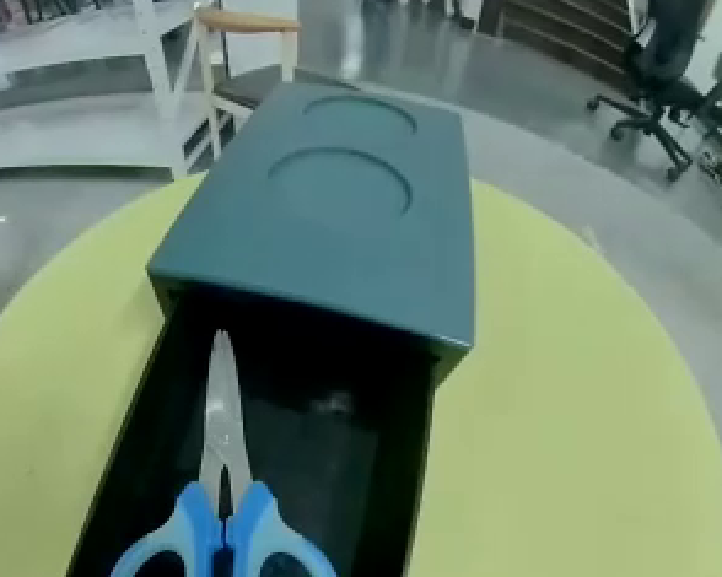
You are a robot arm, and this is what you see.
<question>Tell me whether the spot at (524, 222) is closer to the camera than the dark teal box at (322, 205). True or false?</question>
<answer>false</answer>
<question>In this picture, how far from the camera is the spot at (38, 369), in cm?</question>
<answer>About 18.1 centimeters.</answer>
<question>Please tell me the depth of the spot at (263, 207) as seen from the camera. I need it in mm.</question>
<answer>206 millimeters, roughly.</answer>
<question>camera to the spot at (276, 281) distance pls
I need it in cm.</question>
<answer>About 17.4 centimeters from the camera.</answer>
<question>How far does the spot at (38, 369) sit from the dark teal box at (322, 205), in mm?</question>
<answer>roughly 213 millimeters</answer>
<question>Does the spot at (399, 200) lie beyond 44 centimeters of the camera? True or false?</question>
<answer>false</answer>
